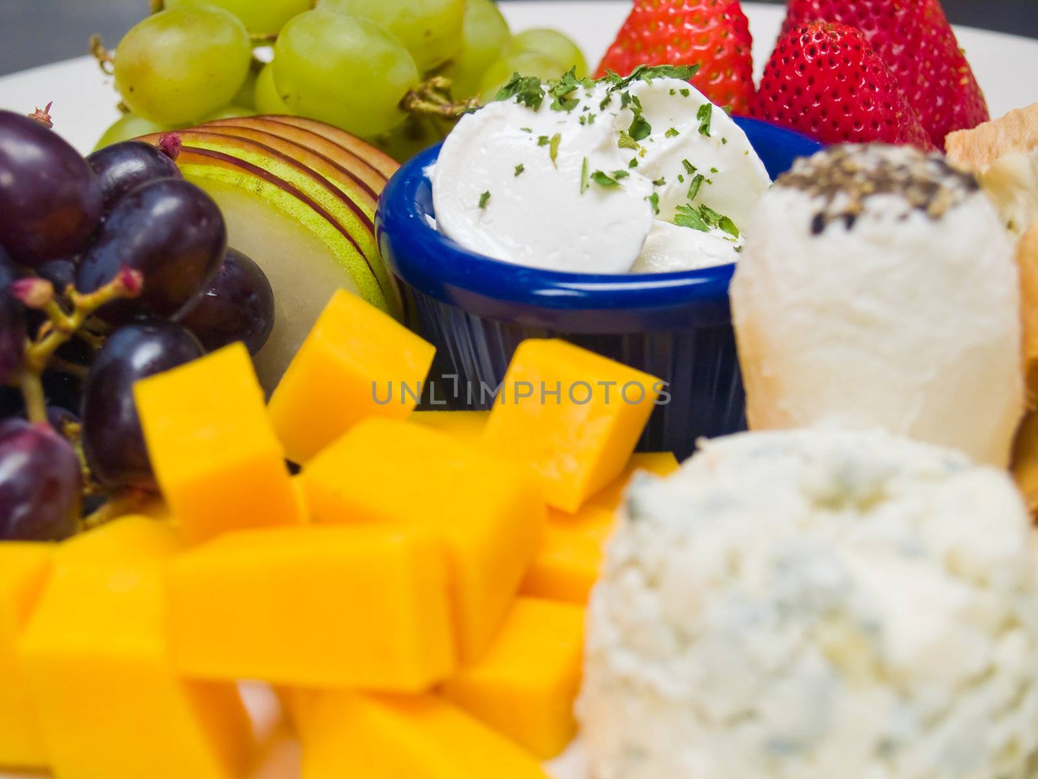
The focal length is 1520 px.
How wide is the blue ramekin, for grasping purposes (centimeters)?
6.0

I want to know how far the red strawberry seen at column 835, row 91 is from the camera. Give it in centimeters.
27.8

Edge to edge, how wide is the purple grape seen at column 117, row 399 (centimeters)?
1.8

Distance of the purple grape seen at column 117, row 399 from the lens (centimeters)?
20.9

